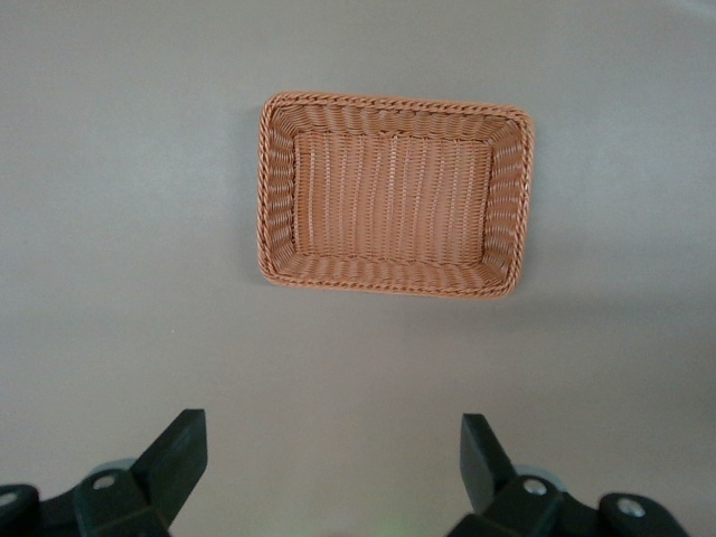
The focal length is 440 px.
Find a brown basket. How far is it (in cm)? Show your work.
Location: (392, 195)
Edge pixels: (258, 186), (527, 203)
Size in pixels = √((527 - 258)² + (203 - 186)²) = 270 px
True size ≈ 34.3 cm
Distance from the camera = focal length × true size / size in pixels = 440 × 34.3 / 270 = 55.9 cm
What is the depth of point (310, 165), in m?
0.604
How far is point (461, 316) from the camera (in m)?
0.640
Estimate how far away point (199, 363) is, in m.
0.654
